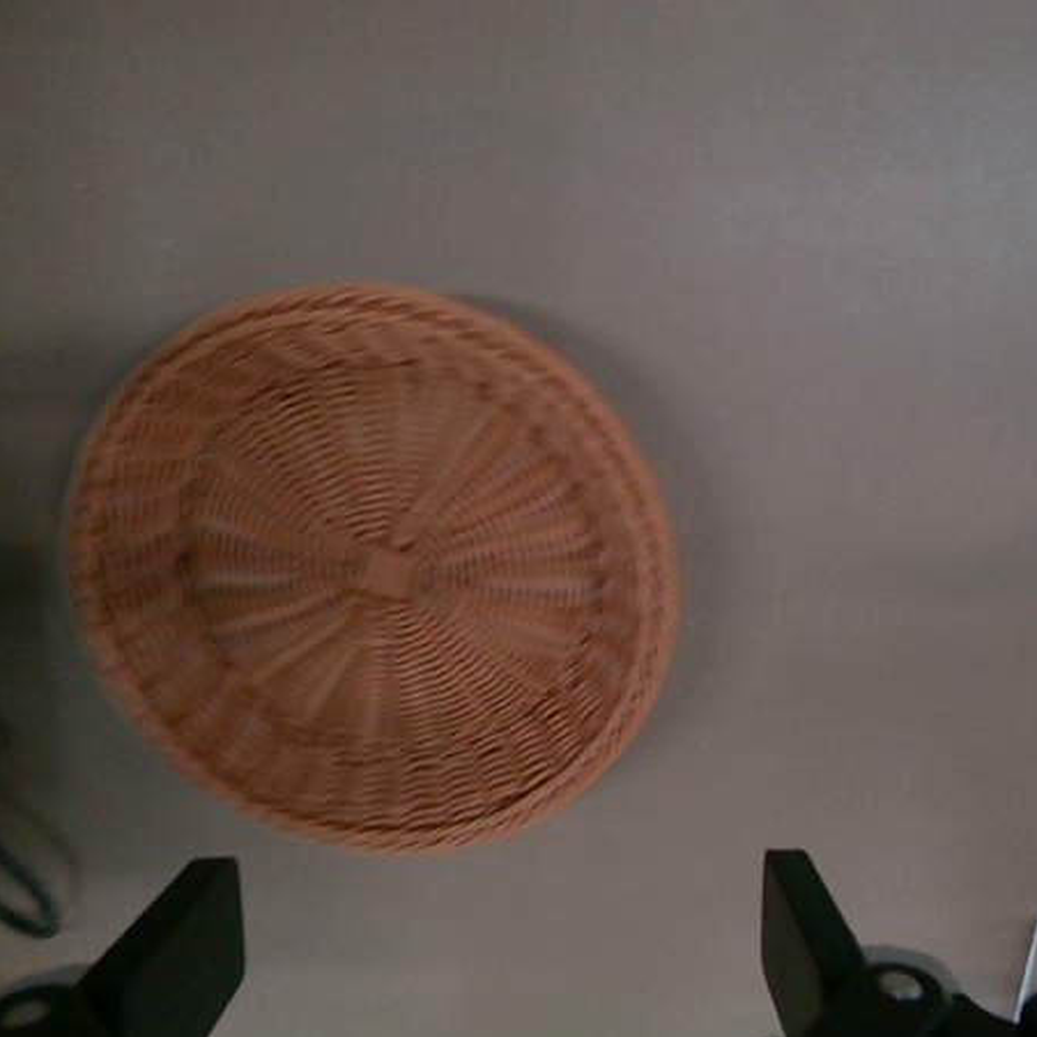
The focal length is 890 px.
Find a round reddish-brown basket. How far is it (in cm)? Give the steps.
Position in the image: (373, 562)
Endpoints: (159, 352), (589, 783)
Size in pixels = sqrt((589 - 159)^2 + (783 - 352)^2) = 609 px
Real size: about 29.3 cm
Depth = focal length * real size / size in pixels = 890 * 29.3 / 609 = 42.8 cm
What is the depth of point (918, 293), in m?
0.442
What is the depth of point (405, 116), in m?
0.411
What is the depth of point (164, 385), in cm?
39.6
